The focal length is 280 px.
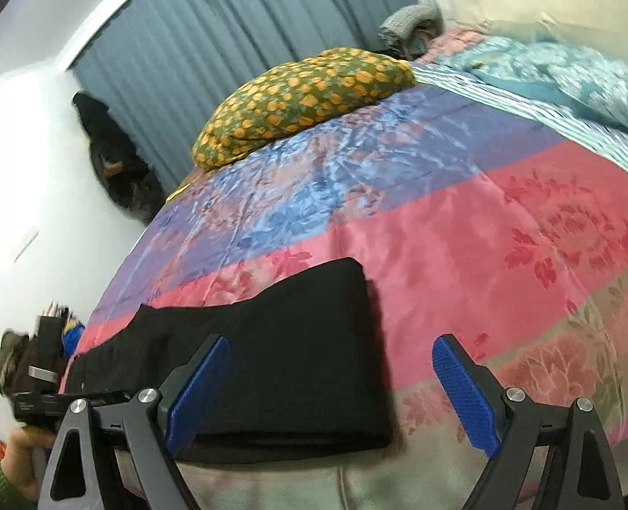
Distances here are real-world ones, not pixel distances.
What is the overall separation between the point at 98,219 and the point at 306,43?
2365 millimetres

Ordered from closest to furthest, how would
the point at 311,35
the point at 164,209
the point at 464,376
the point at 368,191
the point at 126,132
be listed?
the point at 464,376 < the point at 368,191 < the point at 164,209 < the point at 311,35 < the point at 126,132

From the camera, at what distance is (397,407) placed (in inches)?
6.56

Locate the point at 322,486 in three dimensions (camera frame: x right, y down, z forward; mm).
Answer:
(3, 163, 144)

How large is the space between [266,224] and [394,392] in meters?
0.389

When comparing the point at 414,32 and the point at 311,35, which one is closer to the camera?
the point at 414,32

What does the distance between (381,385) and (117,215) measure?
9.364 ft

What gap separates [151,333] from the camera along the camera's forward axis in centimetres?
35.9

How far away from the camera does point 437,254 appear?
0.858 feet

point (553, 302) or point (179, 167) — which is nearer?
point (553, 302)

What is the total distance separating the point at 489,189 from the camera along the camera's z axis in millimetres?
295

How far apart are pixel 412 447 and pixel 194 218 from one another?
30.39 inches

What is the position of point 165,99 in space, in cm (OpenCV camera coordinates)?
(-142.2, -147.2, 203.7)

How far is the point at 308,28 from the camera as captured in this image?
1690 mm

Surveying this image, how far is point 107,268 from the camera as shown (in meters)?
1.941

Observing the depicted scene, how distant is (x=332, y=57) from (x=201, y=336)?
3.483 feet

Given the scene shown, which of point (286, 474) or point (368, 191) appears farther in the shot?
point (368, 191)

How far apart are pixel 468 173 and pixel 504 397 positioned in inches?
14.23

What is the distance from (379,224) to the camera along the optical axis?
34.7 centimetres

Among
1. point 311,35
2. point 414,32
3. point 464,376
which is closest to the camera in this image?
point 464,376

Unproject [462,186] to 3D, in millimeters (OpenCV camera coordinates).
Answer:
(199, -94, 326)

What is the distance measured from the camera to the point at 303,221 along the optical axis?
0.444m

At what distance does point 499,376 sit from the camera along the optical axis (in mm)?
147
